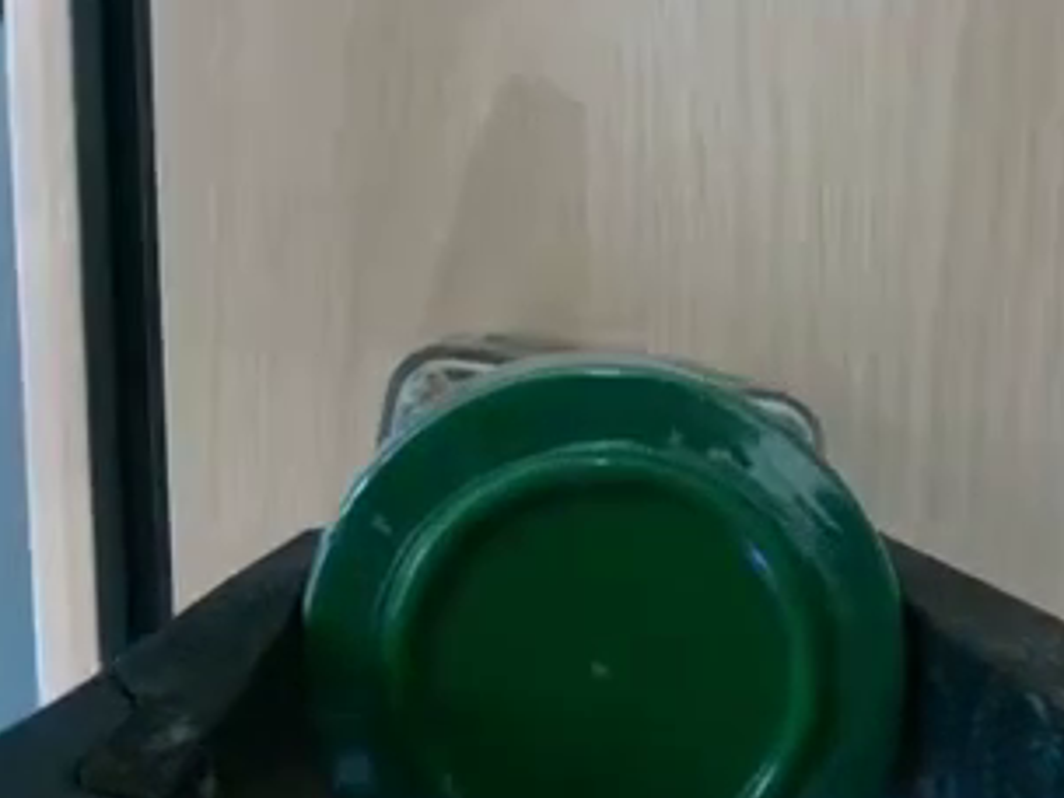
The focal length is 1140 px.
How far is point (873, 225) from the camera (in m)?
0.175
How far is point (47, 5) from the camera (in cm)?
20.6
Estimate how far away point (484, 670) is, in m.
0.080
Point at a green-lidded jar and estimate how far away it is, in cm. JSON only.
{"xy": [607, 593], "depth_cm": 7.9}
